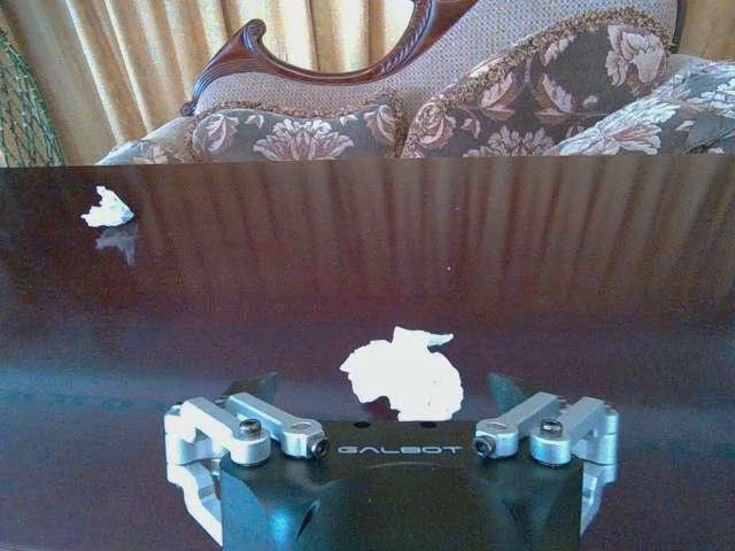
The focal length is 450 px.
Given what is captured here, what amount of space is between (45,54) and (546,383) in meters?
2.825

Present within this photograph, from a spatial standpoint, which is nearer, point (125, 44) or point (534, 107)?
point (534, 107)

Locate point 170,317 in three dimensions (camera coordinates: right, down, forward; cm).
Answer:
(-13.1, 2.7, 30.6)

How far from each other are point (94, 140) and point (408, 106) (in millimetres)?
1869

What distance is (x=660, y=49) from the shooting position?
1.206 meters

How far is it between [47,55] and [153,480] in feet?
9.010

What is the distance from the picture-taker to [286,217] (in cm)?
41.3

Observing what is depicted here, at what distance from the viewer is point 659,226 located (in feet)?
1.152

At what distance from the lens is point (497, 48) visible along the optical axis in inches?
55.11

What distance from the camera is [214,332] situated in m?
0.290

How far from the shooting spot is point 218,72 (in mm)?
1626

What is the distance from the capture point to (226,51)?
1.603 metres

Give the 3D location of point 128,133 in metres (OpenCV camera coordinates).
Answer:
(-1.240, -0.768, 2.360)

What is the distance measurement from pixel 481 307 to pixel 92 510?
0.766 ft

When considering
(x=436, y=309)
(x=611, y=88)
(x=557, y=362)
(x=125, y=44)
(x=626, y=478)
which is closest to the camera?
(x=626, y=478)

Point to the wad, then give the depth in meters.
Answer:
(107, 209), 0.420 meters

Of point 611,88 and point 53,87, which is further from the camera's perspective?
point 53,87

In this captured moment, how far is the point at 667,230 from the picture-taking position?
0.347 meters
